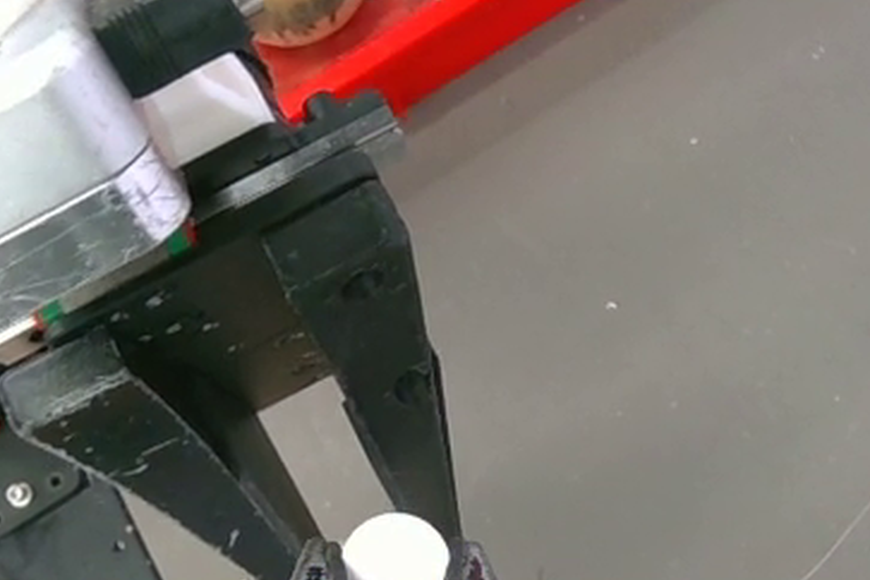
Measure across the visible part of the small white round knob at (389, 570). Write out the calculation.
Real size ≈ 1.4 cm
Edges: (348, 570), (446, 570)
Size in pixels = 446 − 348 = 98 px
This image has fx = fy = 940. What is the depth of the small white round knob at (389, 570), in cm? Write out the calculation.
Distance from the camera = focal length × real size / size in pixels = 940 × 1.4 / 98 = 13.4 cm
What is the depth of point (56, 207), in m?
0.099
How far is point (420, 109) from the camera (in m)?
0.553
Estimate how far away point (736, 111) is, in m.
0.521
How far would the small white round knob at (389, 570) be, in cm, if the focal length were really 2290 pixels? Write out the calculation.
Distance from the camera = focal length × real size / size in pixels = 2290 × 1.4 / 98 = 32.7 cm
